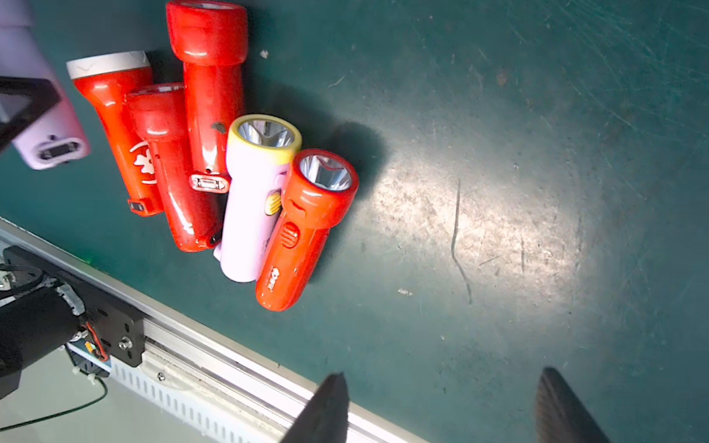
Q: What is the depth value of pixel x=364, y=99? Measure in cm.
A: Approximately 26.0 cm.
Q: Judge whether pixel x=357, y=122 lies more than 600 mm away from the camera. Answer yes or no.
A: no
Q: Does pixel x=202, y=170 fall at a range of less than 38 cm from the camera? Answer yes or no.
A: yes
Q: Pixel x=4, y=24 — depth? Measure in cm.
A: Somewhere near 25.7 cm.
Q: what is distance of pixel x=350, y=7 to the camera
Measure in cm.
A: 24.2 cm or so.
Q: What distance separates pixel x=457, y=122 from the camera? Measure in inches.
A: That's 9.2 in.
